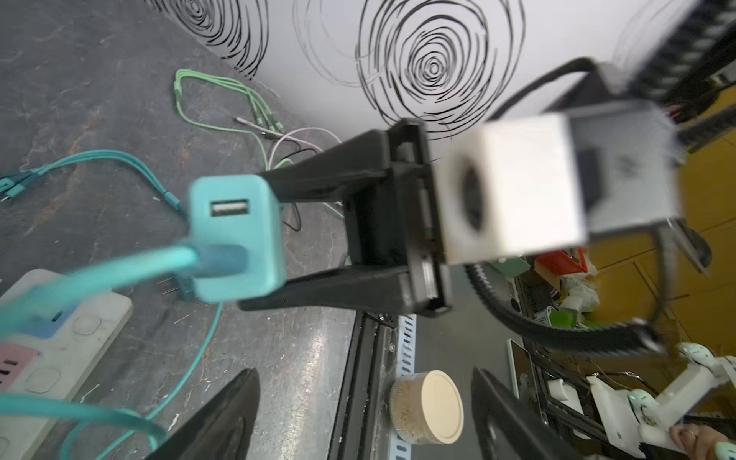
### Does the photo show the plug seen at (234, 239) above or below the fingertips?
above

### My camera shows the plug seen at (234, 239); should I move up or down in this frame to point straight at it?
up

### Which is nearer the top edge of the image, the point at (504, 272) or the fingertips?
the point at (504, 272)

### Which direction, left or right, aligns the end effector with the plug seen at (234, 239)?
left

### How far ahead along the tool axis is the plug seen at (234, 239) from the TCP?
approx. 1.5 cm

